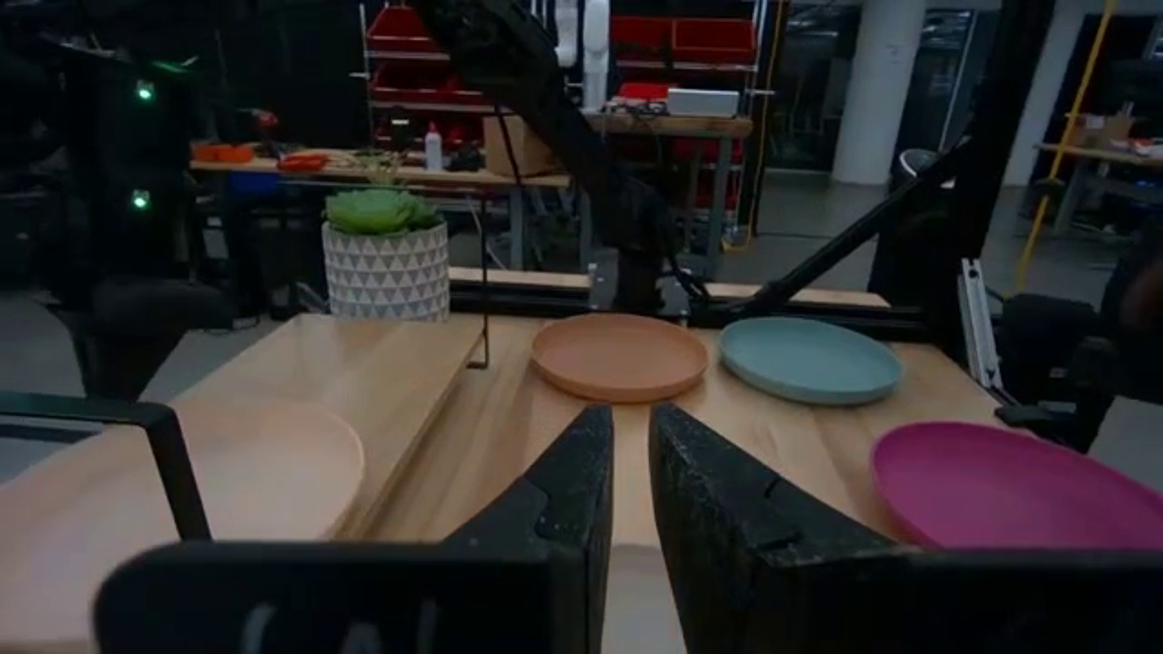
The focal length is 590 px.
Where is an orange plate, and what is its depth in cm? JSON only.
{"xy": [615, 356], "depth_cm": 63.9}
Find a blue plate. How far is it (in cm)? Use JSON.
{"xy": [809, 362], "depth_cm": 62.6}
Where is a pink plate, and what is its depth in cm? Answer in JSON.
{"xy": [984, 487], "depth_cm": 44.0}
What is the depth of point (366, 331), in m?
0.573
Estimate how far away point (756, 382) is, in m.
0.579
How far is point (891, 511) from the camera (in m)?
0.416
